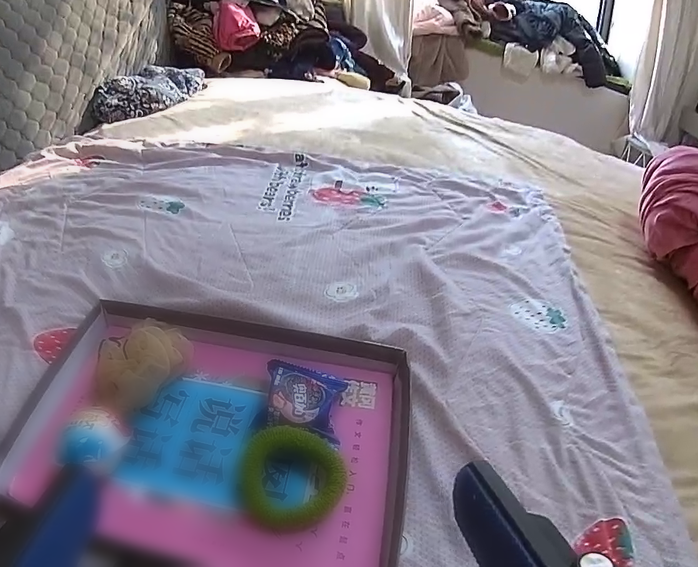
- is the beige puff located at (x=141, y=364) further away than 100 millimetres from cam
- yes
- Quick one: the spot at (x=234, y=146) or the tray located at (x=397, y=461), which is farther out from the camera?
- the spot at (x=234, y=146)
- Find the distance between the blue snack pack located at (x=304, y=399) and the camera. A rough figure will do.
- about 370 millimetres
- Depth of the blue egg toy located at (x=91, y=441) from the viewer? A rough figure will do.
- about 276 millimetres
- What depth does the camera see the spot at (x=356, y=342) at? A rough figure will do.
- about 432 millimetres
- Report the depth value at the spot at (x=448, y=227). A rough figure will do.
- about 694 millimetres
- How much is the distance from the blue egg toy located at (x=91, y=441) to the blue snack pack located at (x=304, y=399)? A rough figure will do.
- about 169 millimetres
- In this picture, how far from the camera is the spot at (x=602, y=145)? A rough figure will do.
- about 2555 millimetres
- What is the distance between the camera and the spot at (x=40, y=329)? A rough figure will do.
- about 420 millimetres
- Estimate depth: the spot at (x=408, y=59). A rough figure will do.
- about 2283 millimetres
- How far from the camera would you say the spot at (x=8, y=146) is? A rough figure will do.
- about 788 millimetres
